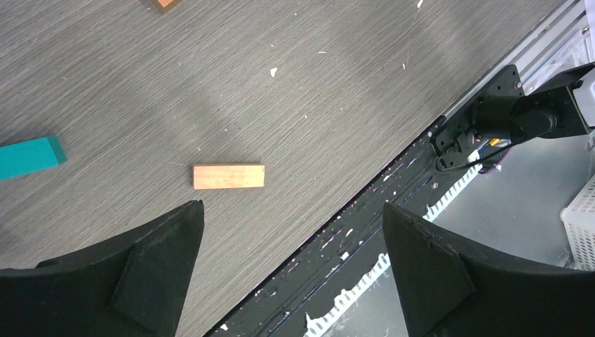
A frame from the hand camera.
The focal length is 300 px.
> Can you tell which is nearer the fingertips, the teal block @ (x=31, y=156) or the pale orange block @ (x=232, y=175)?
the pale orange block
